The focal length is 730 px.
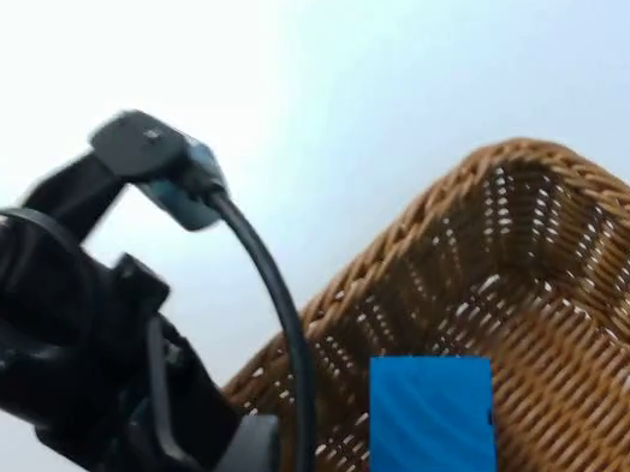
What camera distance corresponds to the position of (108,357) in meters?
0.231

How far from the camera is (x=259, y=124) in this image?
496 millimetres

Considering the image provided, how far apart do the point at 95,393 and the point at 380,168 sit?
0.935 feet

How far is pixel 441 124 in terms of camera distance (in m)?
0.484

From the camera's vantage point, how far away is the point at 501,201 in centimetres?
36.0

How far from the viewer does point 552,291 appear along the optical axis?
0.382m

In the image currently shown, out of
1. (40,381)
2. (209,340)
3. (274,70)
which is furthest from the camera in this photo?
(274,70)

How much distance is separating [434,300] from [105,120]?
269 millimetres

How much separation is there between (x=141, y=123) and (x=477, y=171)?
160mm

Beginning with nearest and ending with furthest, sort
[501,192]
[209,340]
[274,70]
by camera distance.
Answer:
[501,192]
[209,340]
[274,70]

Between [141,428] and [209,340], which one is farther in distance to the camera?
[209,340]

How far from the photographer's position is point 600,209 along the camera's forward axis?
33.0 cm

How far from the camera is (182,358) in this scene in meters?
0.258

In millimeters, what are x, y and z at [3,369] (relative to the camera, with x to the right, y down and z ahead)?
(-92, 39, 214)

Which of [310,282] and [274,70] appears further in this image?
[274,70]

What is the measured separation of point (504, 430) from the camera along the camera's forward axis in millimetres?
354

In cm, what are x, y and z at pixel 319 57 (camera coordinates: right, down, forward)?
(0.3, -12.3, 51.2)

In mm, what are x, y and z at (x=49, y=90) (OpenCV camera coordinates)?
(-187, -102, 521)

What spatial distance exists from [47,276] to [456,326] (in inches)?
8.88

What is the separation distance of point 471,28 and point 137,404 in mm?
377

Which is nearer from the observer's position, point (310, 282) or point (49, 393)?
point (49, 393)

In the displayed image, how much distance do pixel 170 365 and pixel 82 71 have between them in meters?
0.341

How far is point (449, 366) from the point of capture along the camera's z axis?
12.42 inches
